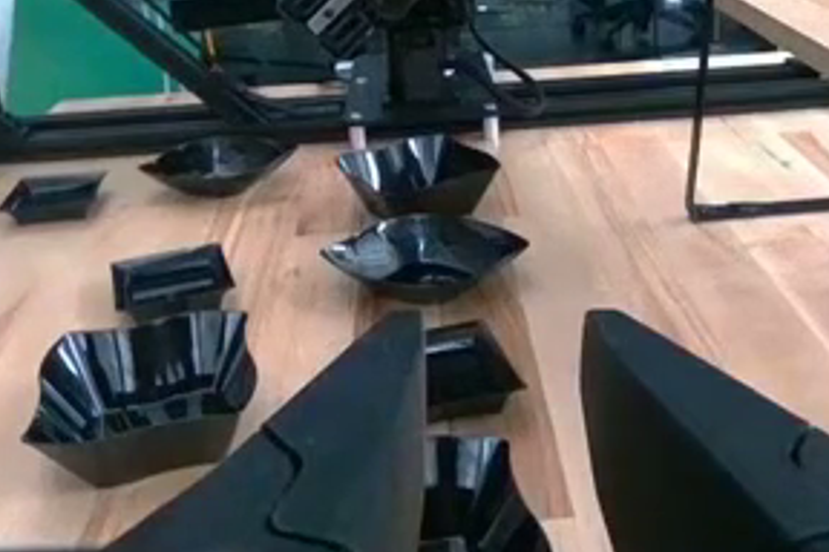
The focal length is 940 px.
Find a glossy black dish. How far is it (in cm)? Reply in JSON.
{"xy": [142, 386], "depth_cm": 40.8}
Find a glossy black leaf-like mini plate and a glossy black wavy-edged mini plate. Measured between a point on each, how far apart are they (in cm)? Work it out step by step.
Glossy black leaf-like mini plate: at (208, 168), depth ~ 67.6 cm
Glossy black wavy-edged mini plate: at (418, 173), depth ~ 59.9 cm
Difference across the image ~ 15.3 cm
Depth difference = 67.6 - 59.9 = 7.7 cm
Straight-line distance = sqrt(difference across the image**2 + depth difference**2) = sqrt(15.3**2 + 7.7**2) = 17.1 cm
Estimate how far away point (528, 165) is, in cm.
67.7
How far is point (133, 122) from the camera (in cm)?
78.1
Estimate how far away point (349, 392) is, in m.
0.08
